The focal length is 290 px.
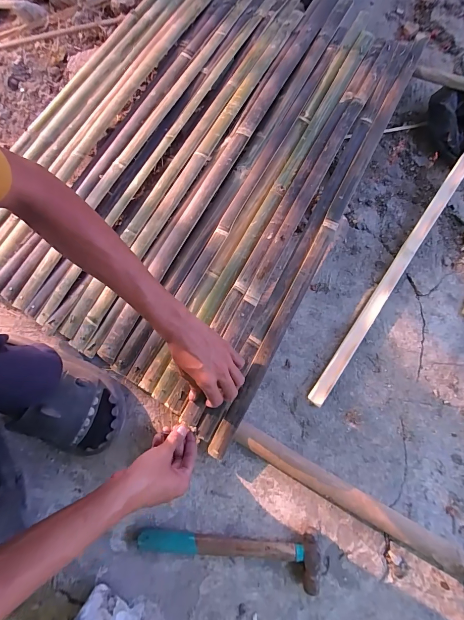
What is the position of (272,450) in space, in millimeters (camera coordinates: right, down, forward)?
(68, 227, 521)

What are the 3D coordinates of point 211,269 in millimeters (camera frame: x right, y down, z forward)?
(-39, -80, 541)

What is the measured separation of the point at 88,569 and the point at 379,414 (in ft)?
1.77

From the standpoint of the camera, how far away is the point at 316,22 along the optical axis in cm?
59.0

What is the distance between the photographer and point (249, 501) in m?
0.53

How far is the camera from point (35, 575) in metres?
0.33

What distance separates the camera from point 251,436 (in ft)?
1.73

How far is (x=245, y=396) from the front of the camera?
0.52 metres

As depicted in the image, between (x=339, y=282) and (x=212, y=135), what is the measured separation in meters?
0.40

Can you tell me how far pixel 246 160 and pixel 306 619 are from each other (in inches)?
30.74

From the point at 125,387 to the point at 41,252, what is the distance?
0.31 metres

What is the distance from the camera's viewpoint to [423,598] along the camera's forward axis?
1.707ft

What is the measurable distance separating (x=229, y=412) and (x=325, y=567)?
27.8cm

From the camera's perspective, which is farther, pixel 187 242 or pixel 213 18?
pixel 213 18

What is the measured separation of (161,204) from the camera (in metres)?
0.56

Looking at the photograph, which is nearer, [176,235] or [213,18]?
[176,235]

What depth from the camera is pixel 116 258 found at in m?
0.39

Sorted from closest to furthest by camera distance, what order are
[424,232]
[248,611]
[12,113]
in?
[248,611]
[424,232]
[12,113]

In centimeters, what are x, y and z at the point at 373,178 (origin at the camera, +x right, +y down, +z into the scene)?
(31.6, -29.9, 61.7)

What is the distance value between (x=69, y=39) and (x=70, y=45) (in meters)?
0.02

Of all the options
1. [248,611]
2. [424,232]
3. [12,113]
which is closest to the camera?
[248,611]

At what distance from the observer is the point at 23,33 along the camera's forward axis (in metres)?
0.76

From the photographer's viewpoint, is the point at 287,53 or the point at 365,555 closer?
the point at 365,555
